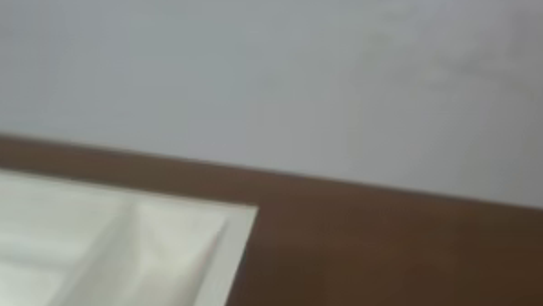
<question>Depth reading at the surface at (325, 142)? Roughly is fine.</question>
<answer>0.64 m</answer>
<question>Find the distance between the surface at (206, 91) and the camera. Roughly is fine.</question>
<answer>0.63 m</answer>
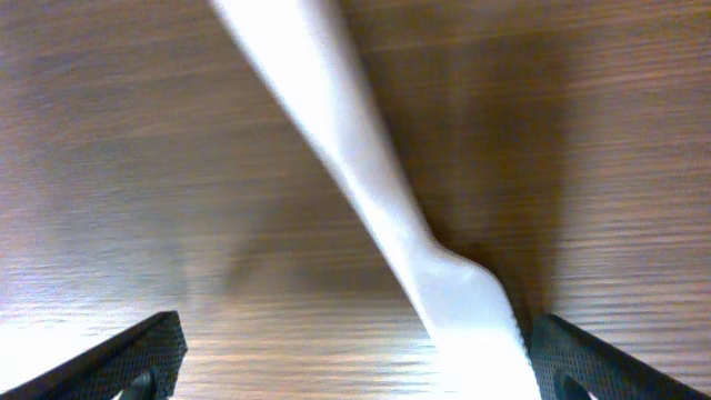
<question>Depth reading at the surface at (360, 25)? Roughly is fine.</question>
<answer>0.09 m</answer>
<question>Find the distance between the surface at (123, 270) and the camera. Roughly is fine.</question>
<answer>0.11 m</answer>
